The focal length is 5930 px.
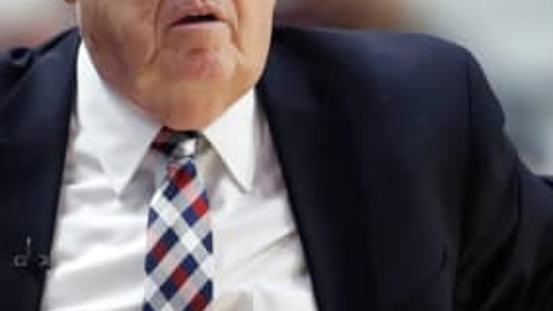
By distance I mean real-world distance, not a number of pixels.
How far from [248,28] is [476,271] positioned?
576 millimetres

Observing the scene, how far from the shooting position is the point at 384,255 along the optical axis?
8.38 meters

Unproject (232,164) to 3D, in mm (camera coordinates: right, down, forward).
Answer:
(-63, 13, 8493)

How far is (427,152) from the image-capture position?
8.48m

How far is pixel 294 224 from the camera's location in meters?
8.46

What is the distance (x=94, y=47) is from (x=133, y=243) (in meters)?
0.33

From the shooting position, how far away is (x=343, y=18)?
15.3 m

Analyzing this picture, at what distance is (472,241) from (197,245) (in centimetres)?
48

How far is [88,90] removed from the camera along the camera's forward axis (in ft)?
28.4

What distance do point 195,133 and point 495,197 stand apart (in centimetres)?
44

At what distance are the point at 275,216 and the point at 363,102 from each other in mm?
235

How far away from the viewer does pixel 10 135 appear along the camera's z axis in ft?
27.7

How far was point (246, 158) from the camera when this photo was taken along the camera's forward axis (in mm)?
8540

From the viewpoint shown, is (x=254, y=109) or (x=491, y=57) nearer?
(x=254, y=109)

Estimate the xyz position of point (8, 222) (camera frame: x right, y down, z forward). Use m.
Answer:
(-0.38, 0.09, 8.32)

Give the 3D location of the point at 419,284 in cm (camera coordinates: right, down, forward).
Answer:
(20, 18, 837)

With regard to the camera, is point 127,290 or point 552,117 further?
point 552,117

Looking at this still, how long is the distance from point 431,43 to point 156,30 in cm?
60

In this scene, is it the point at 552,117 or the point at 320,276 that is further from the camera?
the point at 552,117

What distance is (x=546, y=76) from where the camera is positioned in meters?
18.2

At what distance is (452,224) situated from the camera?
28.0 ft
